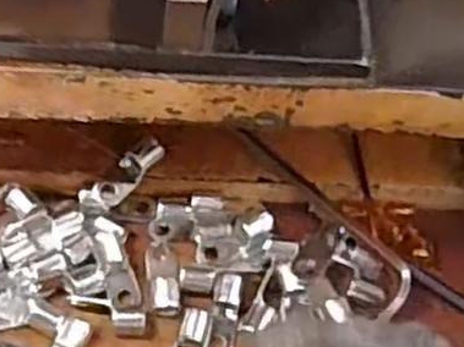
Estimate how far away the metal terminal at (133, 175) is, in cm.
33.1
